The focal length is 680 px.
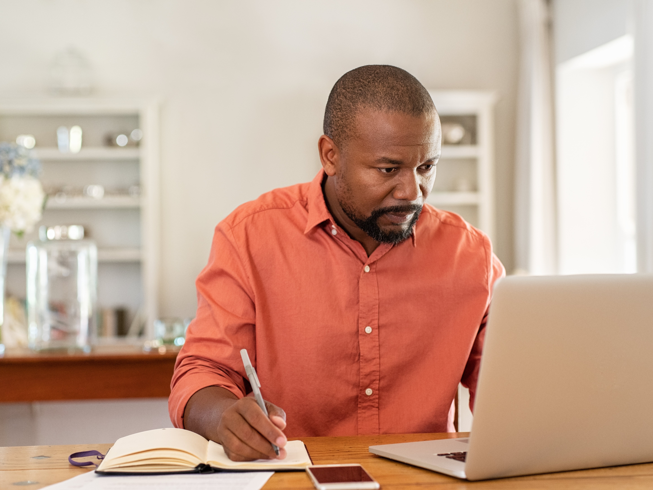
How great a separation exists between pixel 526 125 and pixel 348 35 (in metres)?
1.32

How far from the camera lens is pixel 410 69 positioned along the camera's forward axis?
15.2ft

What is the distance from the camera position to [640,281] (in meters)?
0.85

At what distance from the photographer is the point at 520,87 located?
4.61 metres

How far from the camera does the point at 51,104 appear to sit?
4.21 meters

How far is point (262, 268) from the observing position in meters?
1.35

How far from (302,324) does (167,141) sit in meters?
3.49

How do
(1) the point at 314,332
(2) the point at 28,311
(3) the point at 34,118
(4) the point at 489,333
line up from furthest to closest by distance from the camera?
(3) the point at 34,118
(2) the point at 28,311
(1) the point at 314,332
(4) the point at 489,333

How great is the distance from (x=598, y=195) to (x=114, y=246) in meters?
3.03

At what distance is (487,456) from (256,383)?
0.32 m

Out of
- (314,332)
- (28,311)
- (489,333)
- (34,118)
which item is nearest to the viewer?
(489,333)

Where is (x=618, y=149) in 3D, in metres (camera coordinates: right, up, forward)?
(1.67, 0.55, 3.95)

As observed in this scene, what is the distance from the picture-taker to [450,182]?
4.54 m

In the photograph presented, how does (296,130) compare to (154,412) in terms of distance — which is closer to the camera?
(154,412)

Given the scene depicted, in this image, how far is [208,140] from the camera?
15.0 ft

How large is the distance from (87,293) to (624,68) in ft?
10.4

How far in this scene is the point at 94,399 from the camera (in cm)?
211

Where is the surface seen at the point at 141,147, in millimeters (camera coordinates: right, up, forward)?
(-1177, 621, 4335)

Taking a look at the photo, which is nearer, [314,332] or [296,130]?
[314,332]

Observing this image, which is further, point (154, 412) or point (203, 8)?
point (203, 8)

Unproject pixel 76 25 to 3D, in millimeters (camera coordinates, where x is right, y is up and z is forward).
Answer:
(-1642, 1442, 4481)

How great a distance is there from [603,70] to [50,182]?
3491 mm

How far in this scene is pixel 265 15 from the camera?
15.0ft
